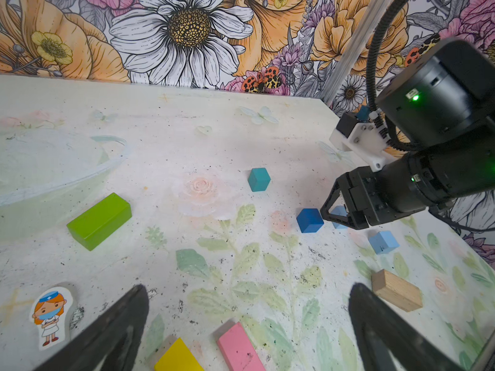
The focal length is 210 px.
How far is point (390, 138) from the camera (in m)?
0.252
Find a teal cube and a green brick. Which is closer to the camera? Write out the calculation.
Teal cube: at (258, 179), depth ≈ 37.8 cm
Green brick: at (105, 217), depth ≈ 25.7 cm
Depths: 25.7 < 37.8
Closer to the camera: green brick
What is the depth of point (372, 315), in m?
0.079
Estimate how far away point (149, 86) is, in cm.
52.3
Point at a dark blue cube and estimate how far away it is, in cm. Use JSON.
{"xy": [310, 220], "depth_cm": 35.3}
